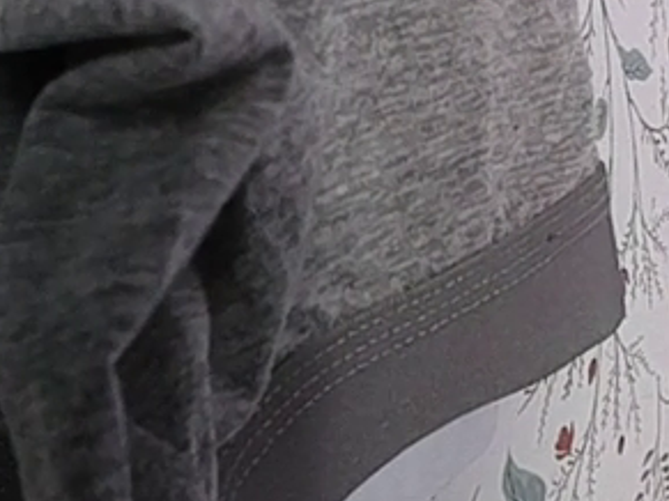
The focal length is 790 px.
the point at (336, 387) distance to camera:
119 mm
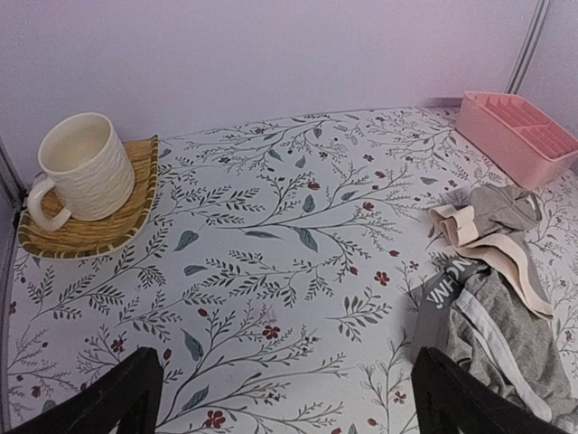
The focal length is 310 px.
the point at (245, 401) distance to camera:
210 mm
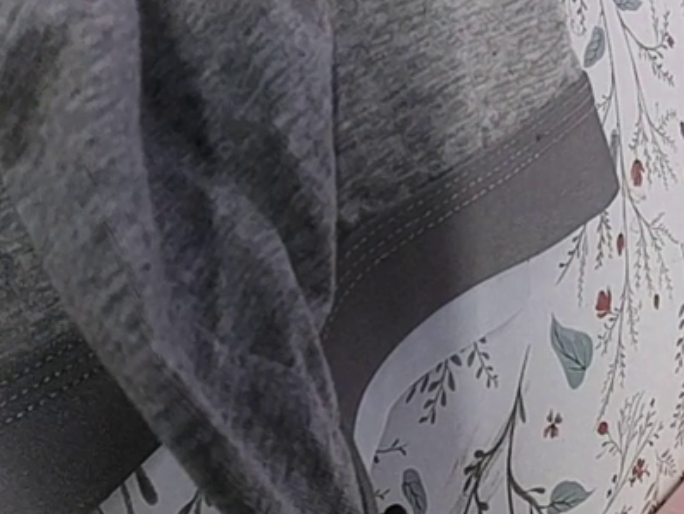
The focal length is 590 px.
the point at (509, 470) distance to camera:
180 mm
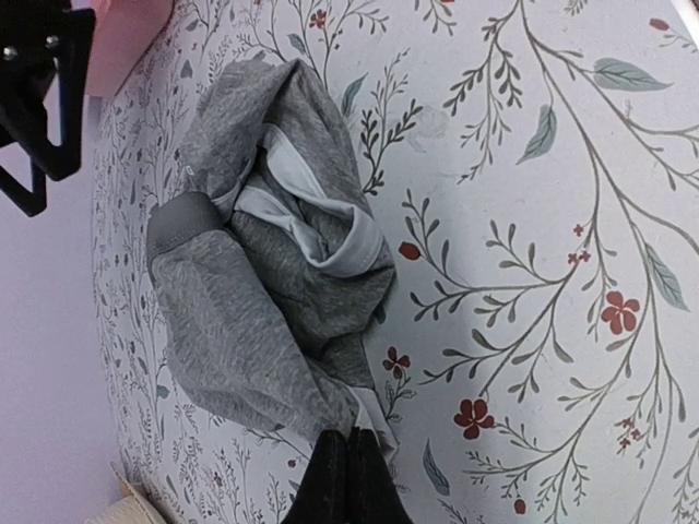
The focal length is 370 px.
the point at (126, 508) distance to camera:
357 mm
